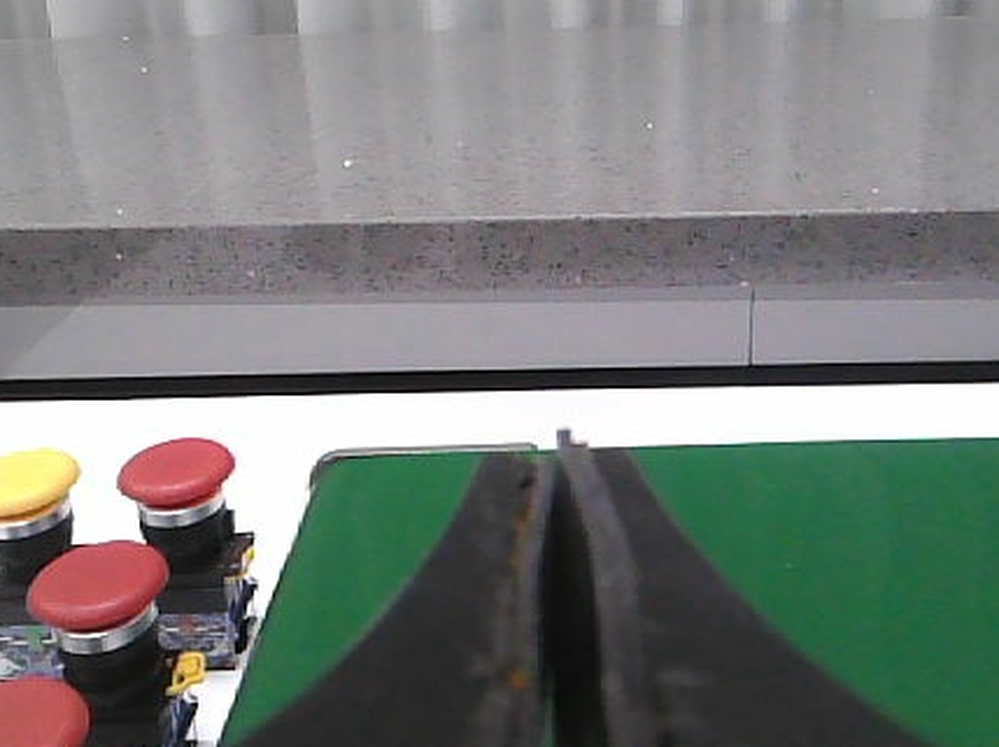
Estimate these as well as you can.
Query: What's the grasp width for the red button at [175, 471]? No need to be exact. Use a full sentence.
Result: The red button at [175, 471] measures 0.04 m across.
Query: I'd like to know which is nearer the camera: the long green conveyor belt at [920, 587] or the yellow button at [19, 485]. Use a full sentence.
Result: Comparing the long green conveyor belt at [920, 587] and the yellow button at [19, 485], the smaller distance from the camera belongs to the long green conveyor belt.
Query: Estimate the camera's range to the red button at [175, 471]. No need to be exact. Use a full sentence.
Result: From where the picture was taken, the red button at [175, 471] is about 0.39 m away.
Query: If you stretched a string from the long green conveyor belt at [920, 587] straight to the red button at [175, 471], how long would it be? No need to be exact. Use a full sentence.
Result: A straight line from the long green conveyor belt at [920, 587] to the red button at [175, 471] would be 0.24 m long.
